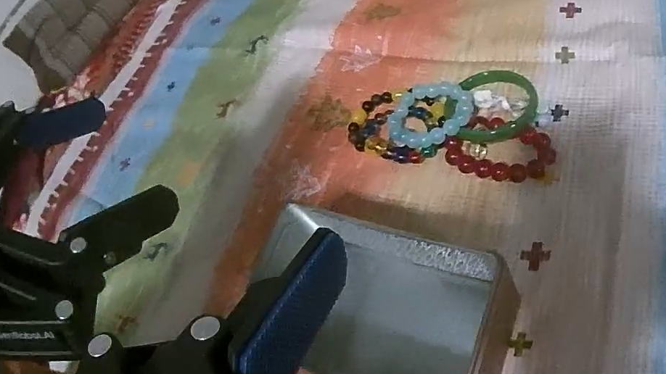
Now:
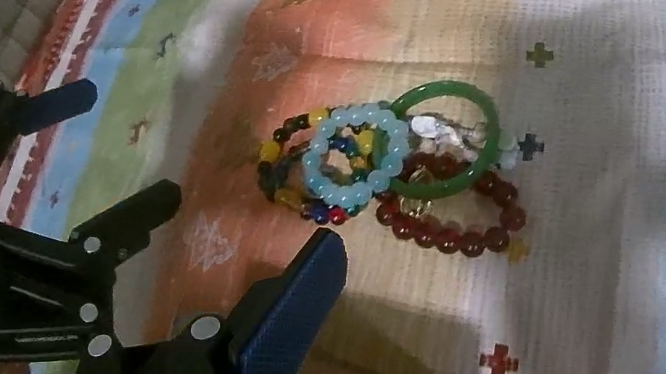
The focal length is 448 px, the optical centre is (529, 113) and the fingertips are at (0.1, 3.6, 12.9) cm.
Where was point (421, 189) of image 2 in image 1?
[481, 135]
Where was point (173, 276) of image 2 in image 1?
[261, 207]
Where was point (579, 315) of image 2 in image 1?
[595, 221]
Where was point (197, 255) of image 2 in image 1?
[288, 189]
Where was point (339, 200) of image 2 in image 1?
[419, 143]
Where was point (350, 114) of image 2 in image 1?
[427, 89]
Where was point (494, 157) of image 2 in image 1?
[533, 118]
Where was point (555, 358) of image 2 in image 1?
[578, 250]
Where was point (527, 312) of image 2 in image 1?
[557, 220]
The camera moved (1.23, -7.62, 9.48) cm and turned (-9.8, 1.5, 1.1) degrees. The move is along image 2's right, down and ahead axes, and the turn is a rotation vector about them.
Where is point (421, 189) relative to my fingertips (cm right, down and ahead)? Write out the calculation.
In image 1: (481, 135)
Lens distortion: small
Without the rotation = (481, 135) rotated by (9.8, -1.5, -1.1) degrees = (468, 59)
Shift in y = 59 − 189 = -130 px
Pixels from centre = 59 − 113 = -54 px
Depth = (focal length × move down − pixels from centre × move ahead) ÷ shift = (448 × (-7.62) − (-54) × 9.48) ÷ (-130) = (-3413.76 − (-511.92)) ÷ (-130) = -2901.84 ÷ (-130) = 22.3 cm
Right of the camera ≈ -5.6 cm
Down from the camera ≈ 3.9 cm
From the fingertips = (right, down, depth) − fingertips = (-5.6, 3.9, 22.3) − (0.1, 3.6, 12.9) = (-5.7, 0.3, 9.4) cm
Is that point where the fingertips would close? no
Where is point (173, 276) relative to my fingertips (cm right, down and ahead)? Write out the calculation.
In image 1: (261, 207)
Lens distortion: too large to triangulate
Depth ≈ 20.3 cm
Right of the camera ≈ -22.8 cm
Down from the camera ≈ 10.4 cm
From the fingertips = (right, down, depth) − fingertips = (-22.8, 10.4, 20.3) − (0.1, 3.6, 12.9) = (-22.9, 6.8, 7.4) cm
Is that point where the fingertips would close? no
